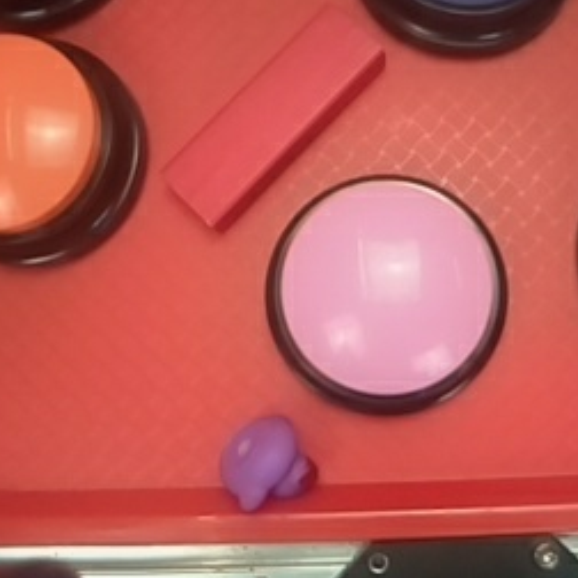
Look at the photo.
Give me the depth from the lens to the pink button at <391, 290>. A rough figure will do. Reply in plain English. About 25 cm from the camera.
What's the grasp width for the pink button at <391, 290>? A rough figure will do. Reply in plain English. Somewhere near 8 cm.
